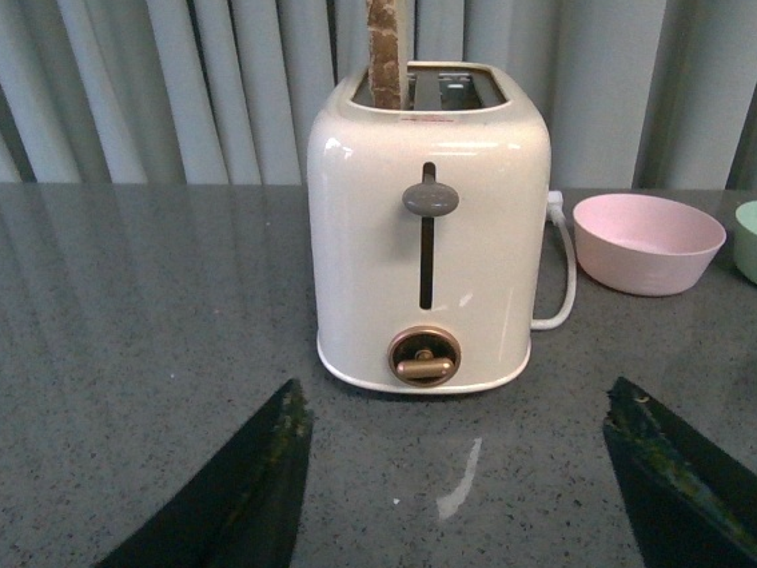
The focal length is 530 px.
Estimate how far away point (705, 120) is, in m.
0.581
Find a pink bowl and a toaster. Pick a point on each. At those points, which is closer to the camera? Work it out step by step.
Pink bowl: pixel (646, 262), depth ≈ 38.9 cm
Toaster: pixel (427, 193), depth ≈ 22.1 cm
Comparison: 22.1 < 38.9
Answer: toaster
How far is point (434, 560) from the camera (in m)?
0.229
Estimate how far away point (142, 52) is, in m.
0.580
